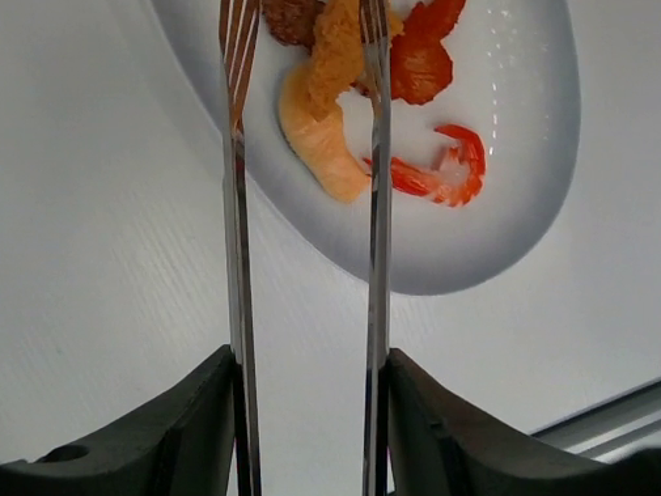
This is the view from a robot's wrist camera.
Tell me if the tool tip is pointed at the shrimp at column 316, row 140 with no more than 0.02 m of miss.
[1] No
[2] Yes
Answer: 1
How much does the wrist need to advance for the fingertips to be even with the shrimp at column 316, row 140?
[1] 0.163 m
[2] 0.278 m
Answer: 1
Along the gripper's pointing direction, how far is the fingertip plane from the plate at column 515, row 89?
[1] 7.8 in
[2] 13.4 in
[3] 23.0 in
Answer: 1
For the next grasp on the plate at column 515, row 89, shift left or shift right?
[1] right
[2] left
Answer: 1
